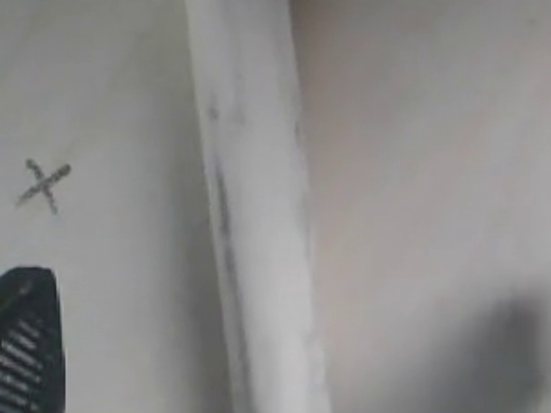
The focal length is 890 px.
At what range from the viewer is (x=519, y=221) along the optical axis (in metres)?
0.13

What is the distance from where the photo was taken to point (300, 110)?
12.7 cm

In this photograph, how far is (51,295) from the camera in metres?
0.12

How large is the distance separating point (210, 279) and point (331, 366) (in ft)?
0.07

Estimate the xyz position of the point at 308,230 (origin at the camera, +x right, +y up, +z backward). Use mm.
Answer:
(5, -3, -130)

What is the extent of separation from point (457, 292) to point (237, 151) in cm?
3.9

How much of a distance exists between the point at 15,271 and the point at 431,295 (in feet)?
0.19

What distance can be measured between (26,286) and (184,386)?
0.04m

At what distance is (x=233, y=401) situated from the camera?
143 mm

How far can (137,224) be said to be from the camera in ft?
0.45

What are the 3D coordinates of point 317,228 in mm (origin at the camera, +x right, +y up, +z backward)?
(6, -3, -133)

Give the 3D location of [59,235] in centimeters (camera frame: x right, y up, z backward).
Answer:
(-3.3, -0.4, -13.9)

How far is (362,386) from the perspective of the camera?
0.459 ft

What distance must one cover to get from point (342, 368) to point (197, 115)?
44 mm

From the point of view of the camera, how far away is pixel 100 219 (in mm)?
138

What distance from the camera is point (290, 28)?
0.12 m

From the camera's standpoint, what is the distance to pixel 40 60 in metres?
0.13
